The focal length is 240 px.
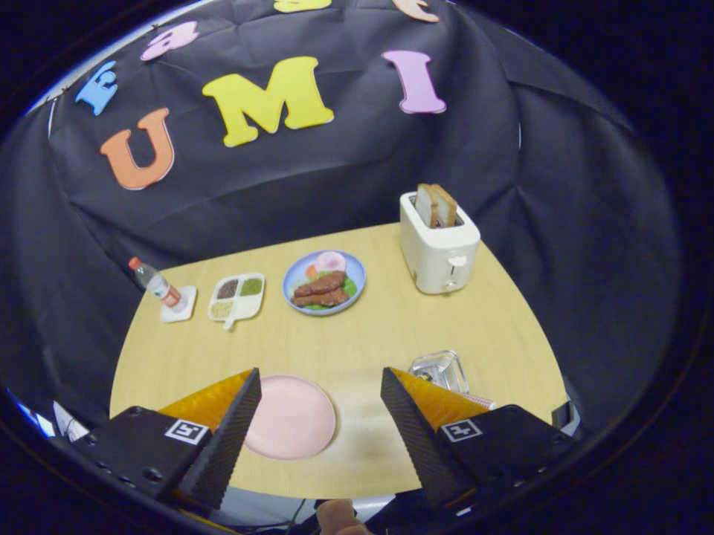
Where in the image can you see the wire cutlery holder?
(438, 369)

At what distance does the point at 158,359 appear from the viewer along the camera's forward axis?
41.5 centimetres

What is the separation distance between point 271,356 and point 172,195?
0.678 metres

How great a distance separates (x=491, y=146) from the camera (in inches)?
26.05

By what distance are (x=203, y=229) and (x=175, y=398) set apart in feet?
2.117

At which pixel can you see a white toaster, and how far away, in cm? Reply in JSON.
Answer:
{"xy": [439, 253], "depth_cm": 42.3}

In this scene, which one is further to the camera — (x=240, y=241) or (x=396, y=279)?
(x=240, y=241)

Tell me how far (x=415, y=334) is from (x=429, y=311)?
0.232 feet

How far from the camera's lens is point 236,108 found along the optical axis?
0.462 m

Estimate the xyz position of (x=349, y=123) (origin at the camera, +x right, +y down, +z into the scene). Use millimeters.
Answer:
(-7, -482, 578)

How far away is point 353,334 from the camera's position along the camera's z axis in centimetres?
47.3

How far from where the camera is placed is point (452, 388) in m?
0.346

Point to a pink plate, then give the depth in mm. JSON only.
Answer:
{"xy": [291, 416], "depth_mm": 331}

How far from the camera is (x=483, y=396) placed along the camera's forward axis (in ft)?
1.056

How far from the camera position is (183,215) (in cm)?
65.4

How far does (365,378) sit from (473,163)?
0.843 meters

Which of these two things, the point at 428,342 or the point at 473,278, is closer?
the point at 428,342

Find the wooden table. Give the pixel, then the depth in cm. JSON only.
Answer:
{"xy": [365, 334], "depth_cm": 46.8}

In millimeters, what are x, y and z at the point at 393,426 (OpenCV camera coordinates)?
(71, 301, 311)

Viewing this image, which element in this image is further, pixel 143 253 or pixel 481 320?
pixel 143 253

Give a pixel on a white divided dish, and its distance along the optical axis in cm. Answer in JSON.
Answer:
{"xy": [238, 298], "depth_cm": 54.4}

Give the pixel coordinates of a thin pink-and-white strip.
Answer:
(480, 401)

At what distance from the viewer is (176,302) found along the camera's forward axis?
50.8cm
